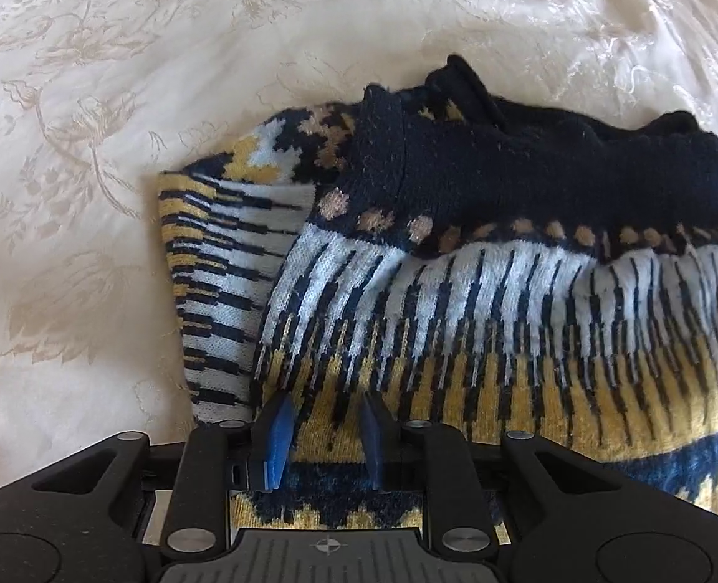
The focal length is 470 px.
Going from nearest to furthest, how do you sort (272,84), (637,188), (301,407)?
1. (301,407)
2. (637,188)
3. (272,84)

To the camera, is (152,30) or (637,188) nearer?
(637,188)

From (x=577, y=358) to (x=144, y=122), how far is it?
224mm

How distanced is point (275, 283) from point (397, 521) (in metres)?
0.092

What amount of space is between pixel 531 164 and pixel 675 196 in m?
0.091

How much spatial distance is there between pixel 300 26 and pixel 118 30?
12.5 cm

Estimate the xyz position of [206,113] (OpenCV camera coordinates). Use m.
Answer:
(-0.075, -0.090, 0.211)

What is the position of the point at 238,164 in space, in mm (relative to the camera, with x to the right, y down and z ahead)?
(-53, -57, 196)

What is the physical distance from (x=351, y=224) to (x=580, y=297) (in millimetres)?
95

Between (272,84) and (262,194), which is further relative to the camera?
(272,84)

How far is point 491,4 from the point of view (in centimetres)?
28.9

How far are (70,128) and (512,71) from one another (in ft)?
0.836

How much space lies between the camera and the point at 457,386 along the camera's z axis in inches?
5.97

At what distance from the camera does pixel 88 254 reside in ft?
0.560

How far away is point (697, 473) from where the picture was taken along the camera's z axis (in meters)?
0.129

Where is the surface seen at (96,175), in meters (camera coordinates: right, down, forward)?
(-0.122, -0.055, 0.187)

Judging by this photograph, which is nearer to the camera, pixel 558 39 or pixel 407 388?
pixel 407 388

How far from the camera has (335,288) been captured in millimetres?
164

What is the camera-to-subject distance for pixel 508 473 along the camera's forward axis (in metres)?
0.086

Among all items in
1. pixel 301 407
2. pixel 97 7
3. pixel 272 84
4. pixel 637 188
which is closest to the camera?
pixel 301 407

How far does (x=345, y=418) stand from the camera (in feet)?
0.479

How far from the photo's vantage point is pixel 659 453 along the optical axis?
13.3 cm

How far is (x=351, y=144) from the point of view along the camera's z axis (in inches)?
7.66
